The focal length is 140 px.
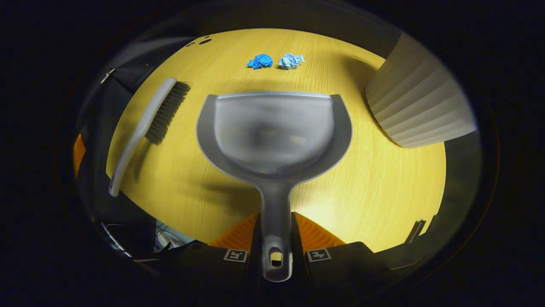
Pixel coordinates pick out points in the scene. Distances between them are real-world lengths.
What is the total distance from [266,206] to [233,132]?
0.364 ft

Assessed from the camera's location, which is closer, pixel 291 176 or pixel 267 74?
pixel 291 176

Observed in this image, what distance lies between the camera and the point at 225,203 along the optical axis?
17.3 cm

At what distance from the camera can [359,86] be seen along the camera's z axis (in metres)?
0.209

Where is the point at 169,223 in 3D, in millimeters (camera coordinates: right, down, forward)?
(-190, 137, 164)

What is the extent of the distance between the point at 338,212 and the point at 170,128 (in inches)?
12.85

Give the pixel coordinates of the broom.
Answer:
(147,122)

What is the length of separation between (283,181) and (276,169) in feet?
0.090

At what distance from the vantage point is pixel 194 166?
18.4cm

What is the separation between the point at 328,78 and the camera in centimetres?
21.3

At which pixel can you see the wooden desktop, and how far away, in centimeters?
(383,187), 16.9 centimeters

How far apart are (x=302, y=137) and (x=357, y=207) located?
14.7 cm

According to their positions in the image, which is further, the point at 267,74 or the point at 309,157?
the point at 267,74

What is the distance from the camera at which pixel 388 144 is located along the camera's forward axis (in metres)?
0.183

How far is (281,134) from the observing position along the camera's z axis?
16.7cm

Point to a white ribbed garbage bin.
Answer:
(419,108)

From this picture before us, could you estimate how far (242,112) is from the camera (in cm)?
16.8

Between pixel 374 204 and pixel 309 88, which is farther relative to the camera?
pixel 309 88

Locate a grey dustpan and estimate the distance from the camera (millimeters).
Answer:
[274,131], 167 millimeters

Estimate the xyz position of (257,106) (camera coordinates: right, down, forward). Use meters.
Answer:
(-0.020, -0.075, 0.167)

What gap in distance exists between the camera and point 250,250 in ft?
0.230
